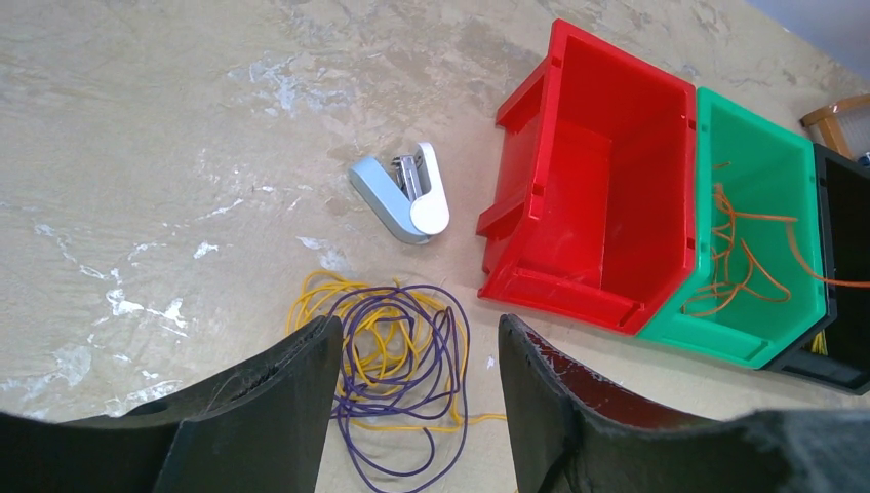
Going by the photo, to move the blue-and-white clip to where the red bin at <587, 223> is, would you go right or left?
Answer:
Right.
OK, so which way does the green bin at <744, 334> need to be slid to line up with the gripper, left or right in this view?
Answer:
Left.
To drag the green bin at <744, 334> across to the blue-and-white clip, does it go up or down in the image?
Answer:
Up.
